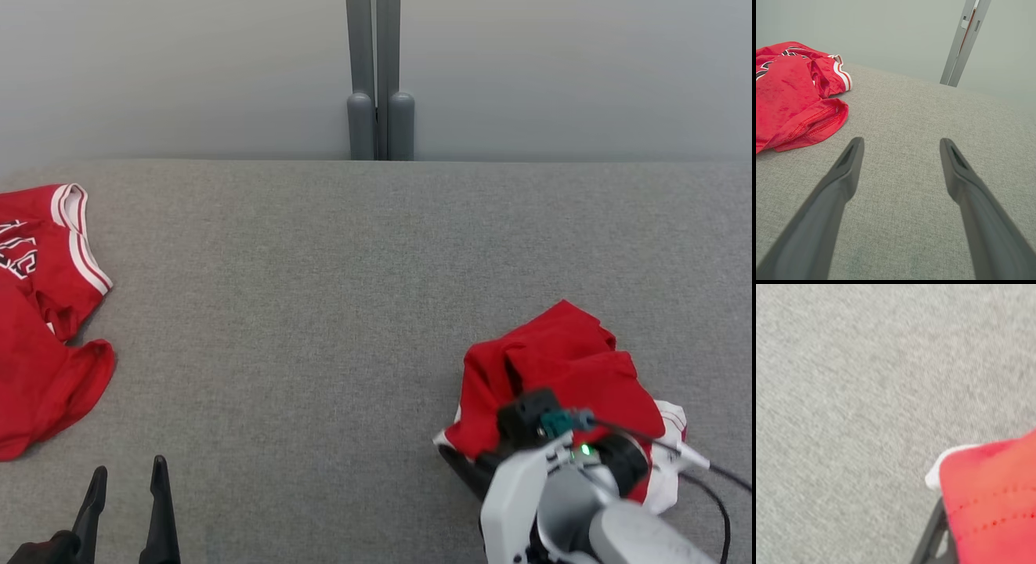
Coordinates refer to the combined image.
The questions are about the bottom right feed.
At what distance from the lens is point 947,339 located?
0.19 metres

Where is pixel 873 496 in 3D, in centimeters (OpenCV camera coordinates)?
(-0.9, 3.0, 17.2)

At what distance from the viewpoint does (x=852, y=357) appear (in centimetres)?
21.0

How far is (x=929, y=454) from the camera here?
0.554 feet

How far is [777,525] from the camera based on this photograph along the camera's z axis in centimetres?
18.8

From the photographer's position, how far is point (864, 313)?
8.66 inches

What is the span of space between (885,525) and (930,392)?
60 mm

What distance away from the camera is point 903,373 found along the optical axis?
0.19 meters

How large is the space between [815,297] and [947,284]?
7.6 cm

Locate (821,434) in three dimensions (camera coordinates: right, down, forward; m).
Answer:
(-0.034, 0.005, 0.197)

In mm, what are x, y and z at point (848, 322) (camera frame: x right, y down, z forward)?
(-23, -50, 222)

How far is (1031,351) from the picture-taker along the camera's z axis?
0.565 feet

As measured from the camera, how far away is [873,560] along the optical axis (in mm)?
161

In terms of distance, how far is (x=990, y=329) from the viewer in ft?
0.61

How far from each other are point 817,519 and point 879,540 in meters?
0.03

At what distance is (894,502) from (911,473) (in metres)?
0.01
